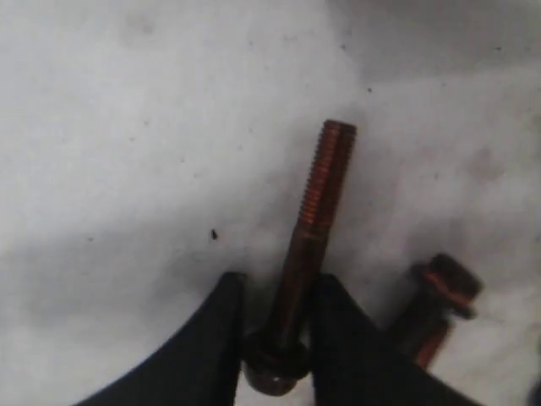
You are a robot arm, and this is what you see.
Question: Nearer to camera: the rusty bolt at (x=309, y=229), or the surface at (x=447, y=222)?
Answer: rusty bolt at (x=309, y=229)

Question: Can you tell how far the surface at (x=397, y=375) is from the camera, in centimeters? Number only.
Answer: 6.9

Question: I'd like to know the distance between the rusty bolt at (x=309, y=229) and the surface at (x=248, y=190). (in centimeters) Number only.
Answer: 2.0

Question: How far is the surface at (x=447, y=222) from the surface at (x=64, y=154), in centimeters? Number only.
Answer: 10.6

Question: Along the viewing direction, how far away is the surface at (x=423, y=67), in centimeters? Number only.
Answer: 10.9

